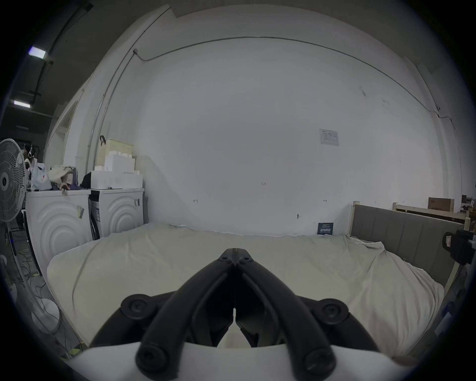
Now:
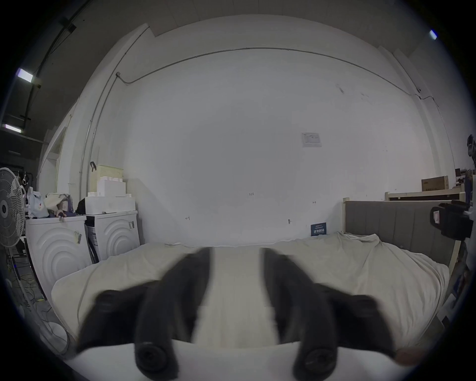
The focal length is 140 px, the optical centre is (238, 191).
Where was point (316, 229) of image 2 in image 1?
[323, 228]
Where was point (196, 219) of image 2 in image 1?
[204, 203]
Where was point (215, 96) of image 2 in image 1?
[236, 80]
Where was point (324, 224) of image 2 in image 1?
[331, 224]
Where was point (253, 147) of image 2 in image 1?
[271, 137]
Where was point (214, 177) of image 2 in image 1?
[227, 162]
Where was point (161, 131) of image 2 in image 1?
[177, 110]
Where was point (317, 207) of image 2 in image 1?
[327, 206]
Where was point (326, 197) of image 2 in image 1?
[337, 197]
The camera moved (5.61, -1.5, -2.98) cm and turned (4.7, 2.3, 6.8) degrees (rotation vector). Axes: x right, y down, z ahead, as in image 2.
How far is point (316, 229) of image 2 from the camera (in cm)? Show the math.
In image 1: (323, 228)
Lens distortion: too large to triangulate
Depth by eye ≈ 121.2 cm
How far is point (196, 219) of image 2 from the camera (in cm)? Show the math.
In image 1: (204, 203)
Lens distortion: small
Corrected for the turn = (204, 203) rotated by (-4.7, -2.3, -6.8) degrees = (200, 219)
Parallax in x = 200 − 196 = 4 px, too small to triangulate
Depth by eye ≈ 131.2 cm
